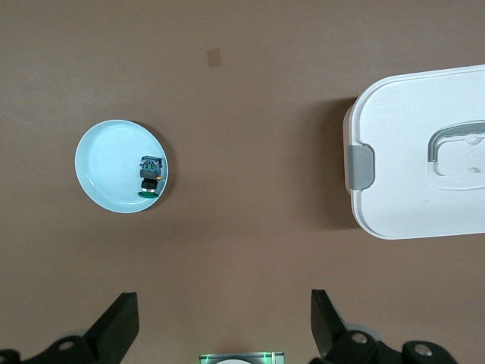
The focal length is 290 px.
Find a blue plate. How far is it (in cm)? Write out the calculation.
Position in the image: (106, 163)
Edges: (75, 166), (168, 166)
Size in pixels = 168 - 75 = 93 px
True size: about 18.7 cm
Distance from the camera = focal length * true size / size in pixels = 290 * 18.7 / 93 = 58.3 cm
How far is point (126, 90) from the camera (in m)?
0.556
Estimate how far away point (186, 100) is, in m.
0.556
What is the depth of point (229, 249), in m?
0.622
